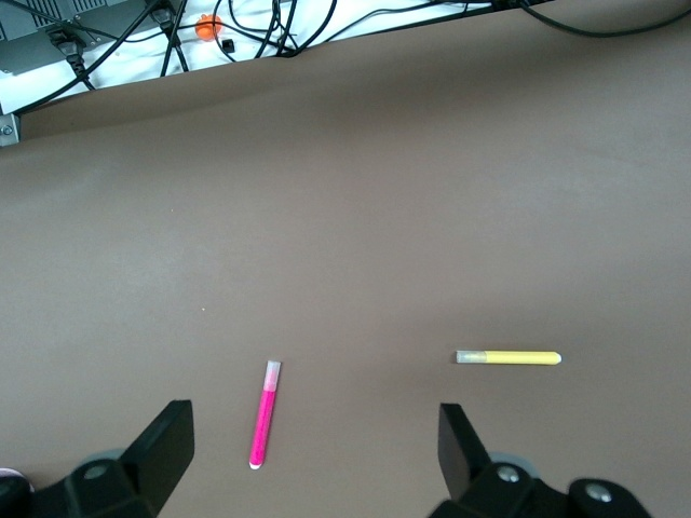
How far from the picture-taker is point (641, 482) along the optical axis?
21.13 inches

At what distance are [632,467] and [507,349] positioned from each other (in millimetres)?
223

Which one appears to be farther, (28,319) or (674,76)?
(674,76)

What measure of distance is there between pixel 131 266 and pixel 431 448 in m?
0.449

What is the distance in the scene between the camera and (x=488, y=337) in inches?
21.31

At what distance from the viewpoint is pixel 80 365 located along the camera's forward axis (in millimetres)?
522

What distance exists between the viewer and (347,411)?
530 millimetres

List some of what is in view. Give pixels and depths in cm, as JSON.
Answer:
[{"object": "magenta pen", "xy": [262, 428], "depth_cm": 51.9}, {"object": "yellow pen", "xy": [507, 357], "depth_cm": 53.6}]

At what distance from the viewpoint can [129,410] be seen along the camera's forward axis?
0.521 meters

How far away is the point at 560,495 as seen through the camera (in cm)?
10.4

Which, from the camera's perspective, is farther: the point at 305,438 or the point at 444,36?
the point at 444,36

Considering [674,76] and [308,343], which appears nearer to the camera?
[308,343]

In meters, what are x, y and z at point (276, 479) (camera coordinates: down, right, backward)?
(0.276, -0.090, -0.522)

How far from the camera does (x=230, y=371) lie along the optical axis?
528 mm

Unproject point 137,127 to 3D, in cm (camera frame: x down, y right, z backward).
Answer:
(-17.4, -27.5, -54.2)

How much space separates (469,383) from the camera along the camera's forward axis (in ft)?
1.762

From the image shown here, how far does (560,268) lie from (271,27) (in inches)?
19.63

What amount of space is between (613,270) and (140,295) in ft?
2.030
